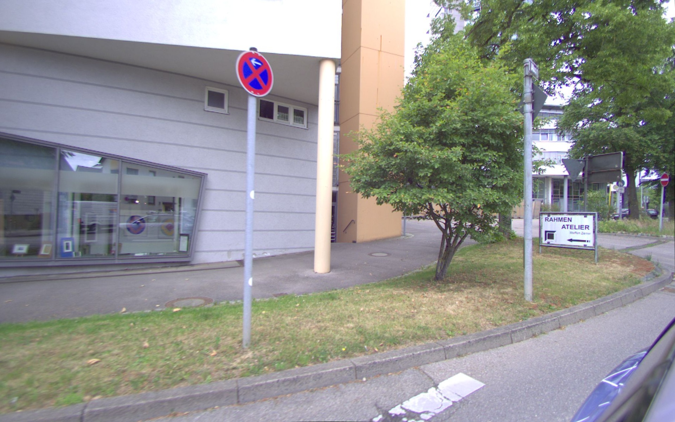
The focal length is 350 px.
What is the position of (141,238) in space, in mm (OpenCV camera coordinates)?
(-6394, 1023, 11631)

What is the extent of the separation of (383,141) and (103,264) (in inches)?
307

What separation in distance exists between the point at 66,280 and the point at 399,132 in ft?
24.9

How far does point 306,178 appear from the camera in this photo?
39.3 feet

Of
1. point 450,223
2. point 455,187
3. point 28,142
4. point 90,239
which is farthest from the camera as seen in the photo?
point 90,239

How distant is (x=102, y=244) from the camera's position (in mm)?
11424

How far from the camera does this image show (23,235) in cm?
1230

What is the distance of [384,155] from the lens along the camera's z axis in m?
6.33

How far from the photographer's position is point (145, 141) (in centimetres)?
941

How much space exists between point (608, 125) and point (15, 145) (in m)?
23.8

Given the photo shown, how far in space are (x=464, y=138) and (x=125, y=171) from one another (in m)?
8.41

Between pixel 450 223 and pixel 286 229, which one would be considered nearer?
pixel 450 223

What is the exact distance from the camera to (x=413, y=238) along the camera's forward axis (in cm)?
1385

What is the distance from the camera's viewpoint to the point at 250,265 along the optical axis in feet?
30.6

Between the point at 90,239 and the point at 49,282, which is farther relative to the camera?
the point at 90,239

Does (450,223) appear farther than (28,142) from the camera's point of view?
No

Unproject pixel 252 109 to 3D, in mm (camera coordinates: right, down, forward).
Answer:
(-776, -898, 3355)

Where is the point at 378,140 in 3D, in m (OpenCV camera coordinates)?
(0.80, -1.15, 6.22)

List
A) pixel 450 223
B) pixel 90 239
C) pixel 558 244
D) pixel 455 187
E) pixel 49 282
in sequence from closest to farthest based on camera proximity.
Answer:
pixel 455 187, pixel 450 223, pixel 49 282, pixel 558 244, pixel 90 239

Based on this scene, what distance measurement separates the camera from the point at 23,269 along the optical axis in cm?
831

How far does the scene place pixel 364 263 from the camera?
940cm

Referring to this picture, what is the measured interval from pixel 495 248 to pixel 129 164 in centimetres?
1028

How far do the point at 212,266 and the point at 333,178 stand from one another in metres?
4.01
